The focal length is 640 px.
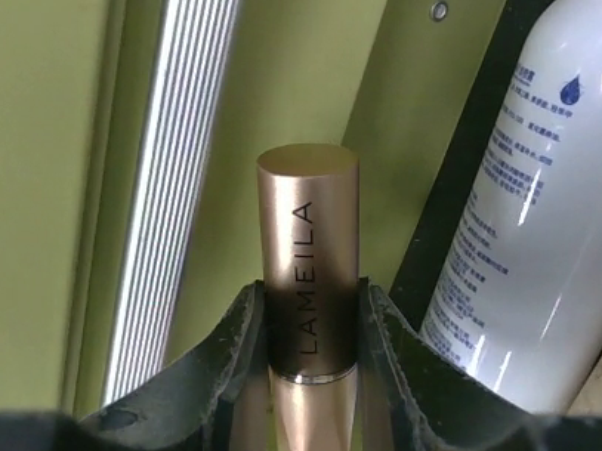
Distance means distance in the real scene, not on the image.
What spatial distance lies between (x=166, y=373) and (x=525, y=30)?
0.14 meters

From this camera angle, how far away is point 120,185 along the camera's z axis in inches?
4.60

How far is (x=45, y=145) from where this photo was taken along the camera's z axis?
0.10 meters

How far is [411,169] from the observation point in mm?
202

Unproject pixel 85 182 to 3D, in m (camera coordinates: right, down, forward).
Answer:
(-0.036, -0.007, 0.109)

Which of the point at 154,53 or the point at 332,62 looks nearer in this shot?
the point at 154,53

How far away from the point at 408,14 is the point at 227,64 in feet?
0.24

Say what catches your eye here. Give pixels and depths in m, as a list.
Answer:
- green drawer (290, 48): 0.128 m

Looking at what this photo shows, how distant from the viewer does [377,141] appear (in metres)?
0.19

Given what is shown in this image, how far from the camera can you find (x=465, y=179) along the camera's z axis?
0.21 metres

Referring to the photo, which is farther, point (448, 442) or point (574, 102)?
point (574, 102)

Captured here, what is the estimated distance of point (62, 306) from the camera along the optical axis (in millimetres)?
120

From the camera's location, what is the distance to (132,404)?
81 millimetres

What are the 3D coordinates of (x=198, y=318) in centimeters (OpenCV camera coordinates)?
(-2.4, 2.2, 15.2)

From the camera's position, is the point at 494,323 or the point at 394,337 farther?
the point at 494,323

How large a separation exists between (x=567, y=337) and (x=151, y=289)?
8.9 cm

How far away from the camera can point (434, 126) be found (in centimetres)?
19.7

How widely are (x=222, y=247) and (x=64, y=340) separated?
39 millimetres
